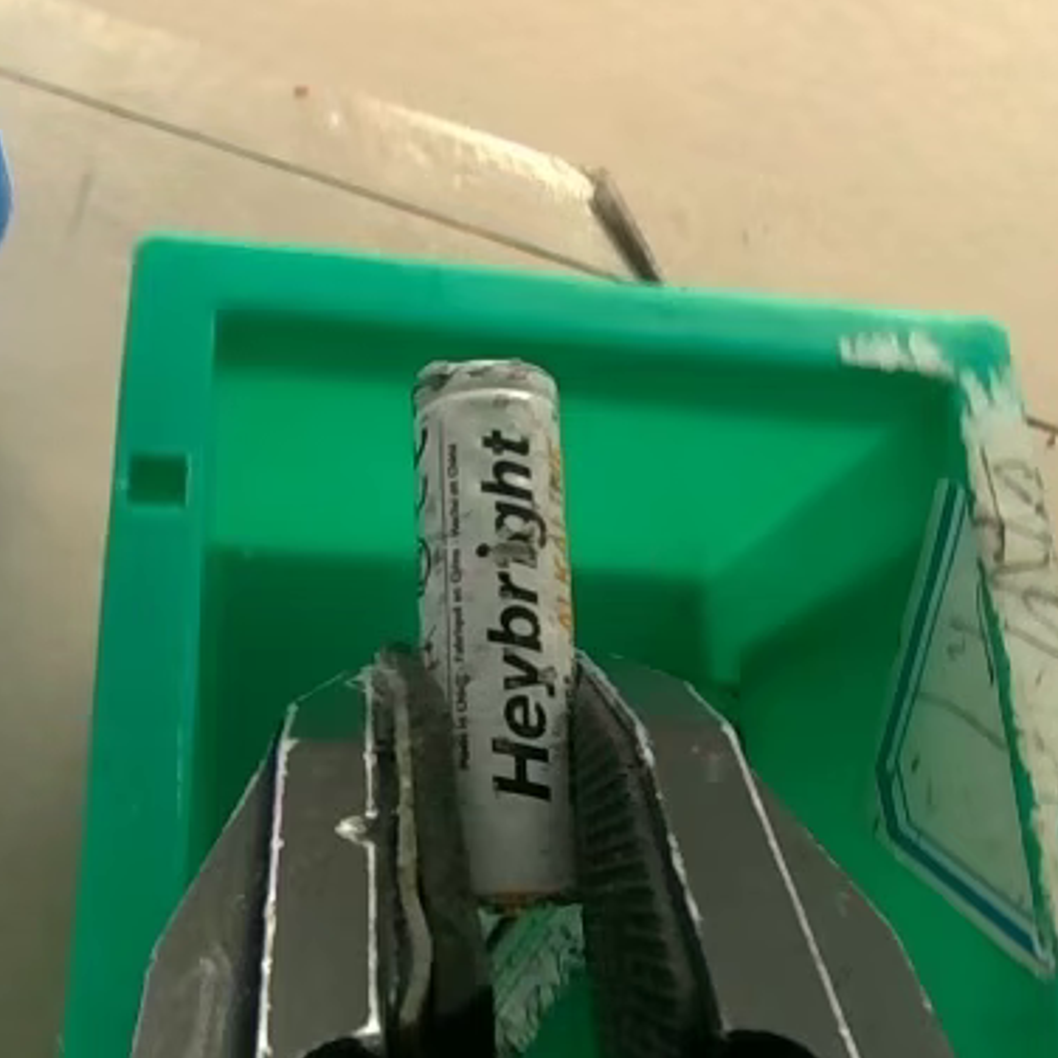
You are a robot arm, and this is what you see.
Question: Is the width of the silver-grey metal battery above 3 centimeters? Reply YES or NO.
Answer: NO

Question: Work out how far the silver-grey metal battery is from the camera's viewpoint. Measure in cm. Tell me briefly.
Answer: The silver-grey metal battery has a depth from the camera of 9.2 centimeters.

